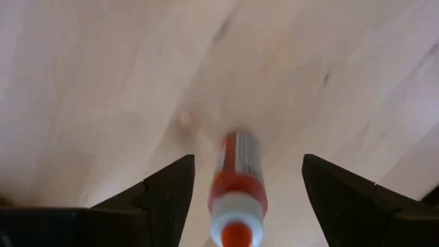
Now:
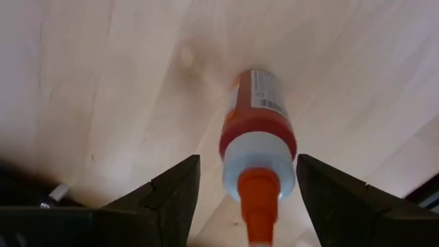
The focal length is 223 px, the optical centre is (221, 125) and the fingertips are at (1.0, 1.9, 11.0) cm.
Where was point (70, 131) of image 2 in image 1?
[70, 170]
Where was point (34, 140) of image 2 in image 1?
[33, 174]
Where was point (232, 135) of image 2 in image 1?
[218, 194]
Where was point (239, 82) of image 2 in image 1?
[225, 143]
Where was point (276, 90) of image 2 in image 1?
[255, 153]
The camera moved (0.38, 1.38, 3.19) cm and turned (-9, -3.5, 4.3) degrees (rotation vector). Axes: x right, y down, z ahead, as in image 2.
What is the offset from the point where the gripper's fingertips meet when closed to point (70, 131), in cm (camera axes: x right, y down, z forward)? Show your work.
Same point in image 1: (70, 170)
Lens distortion: small
With the camera's turn undone = (70, 170) rotated by (9, 3.5, -4.3) degrees = (94, 143)
Shift in x = 94 - 70 = 24 px
Pixels from centre = 94 - 221 = -127 px
Depth = (focal length * move right - pixels from centre * move ahead) / shift = (223 * 0.38 - (-127) * 3.19) / 24 = (84.74 - (-405.13)) / 24 = 489.87 / 24 = 20.4 cm
Right of the camera = (x - centre x) * depth / focal length = (70 - 221) * 20.4 / 223 = -13.8 cm
Down from the camera = (y - centre y) * depth / focal length = (131 - 125) * 20.4 / 223 = 0.5 cm
Offset = (right, down, depth) - fingertips = (-13.8, 0.5, 20.4) - (1.0, 1.9, 11.0) = (-14.8, -1.4, 9.4) cm
If I closed now, would that point be between the fingertips? no
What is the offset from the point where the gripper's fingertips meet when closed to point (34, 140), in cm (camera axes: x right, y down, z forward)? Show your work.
Same point in image 1: (33, 174)
Lens distortion: small
With the camera's turn undone = (33, 174) rotated by (9, 3.5, -4.3) degrees = (62, 149)
Shift in x = 62 - 34 = 28 px
Pixels from centre = 62 - 221 = -159 px
Depth = (focal length * move right - pixels from centre * move ahead) / shift = (223 * 0.38 - (-159) * 3.19) / 28 = (84.74 - (-507.21)) / 28 = 591.95 / 28 = 21.1 cm
Right of the camera: about -18.0 cm
Down from the camera: about 1.4 cm
Offset = (right, down, depth) - fingertips = (-18.0, 1.4, 21.1) - (1.0, 1.9, 11.0) = (-19.0, -0.5, 10.1) cm
If I closed now, would that point be between the fingertips? no
